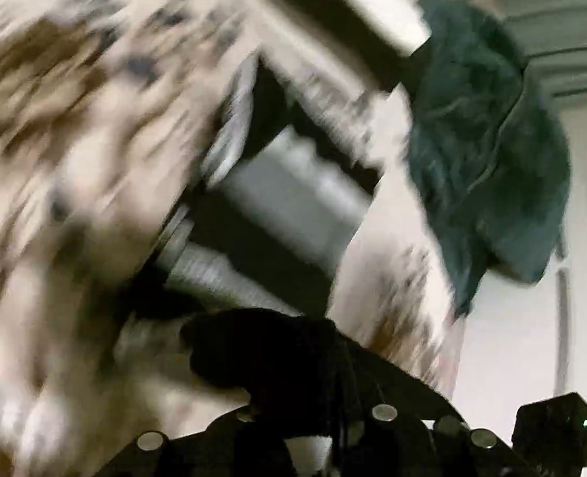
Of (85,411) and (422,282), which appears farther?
(422,282)

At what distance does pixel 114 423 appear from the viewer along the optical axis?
0.246m

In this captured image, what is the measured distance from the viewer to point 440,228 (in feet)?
2.526

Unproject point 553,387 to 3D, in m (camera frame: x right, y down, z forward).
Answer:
(0.715, 0.397, 0.596)

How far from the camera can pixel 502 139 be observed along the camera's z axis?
789mm

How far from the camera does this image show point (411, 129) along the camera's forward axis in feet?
2.396

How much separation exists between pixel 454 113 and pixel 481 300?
1.922ft

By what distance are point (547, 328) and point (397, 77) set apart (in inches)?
32.64

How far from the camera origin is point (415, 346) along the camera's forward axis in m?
0.717

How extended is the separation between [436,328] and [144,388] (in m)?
0.796

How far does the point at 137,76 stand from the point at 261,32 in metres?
0.242

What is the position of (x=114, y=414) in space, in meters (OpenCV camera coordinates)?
(-0.183, 0.169, 0.249)

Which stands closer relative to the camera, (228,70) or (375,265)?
(228,70)

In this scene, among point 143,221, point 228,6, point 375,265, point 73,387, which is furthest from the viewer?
point 375,265

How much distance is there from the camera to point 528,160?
2.567 ft

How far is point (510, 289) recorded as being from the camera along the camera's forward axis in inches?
33.64

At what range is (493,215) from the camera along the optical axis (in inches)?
30.70

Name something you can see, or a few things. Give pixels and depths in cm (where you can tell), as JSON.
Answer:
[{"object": "dark teal crumpled garment", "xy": [483, 144], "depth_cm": 80.2}, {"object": "green light", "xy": [586, 423]}]
